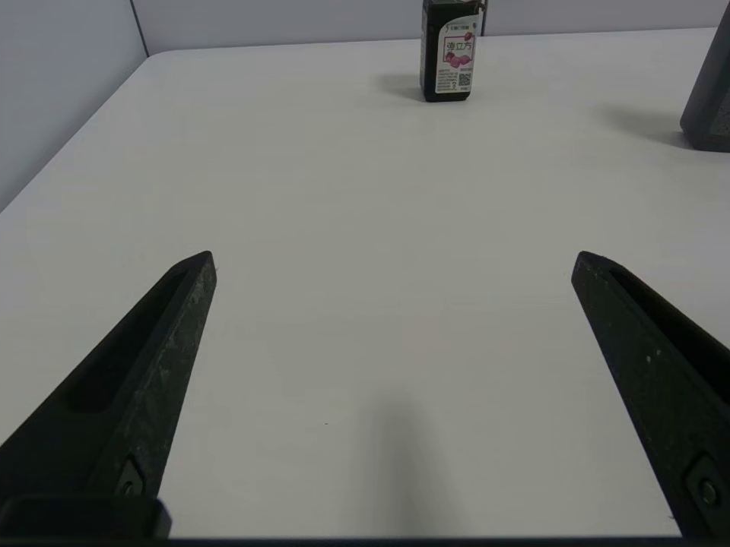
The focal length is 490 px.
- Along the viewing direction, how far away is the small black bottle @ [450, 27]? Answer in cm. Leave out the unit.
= 39.9
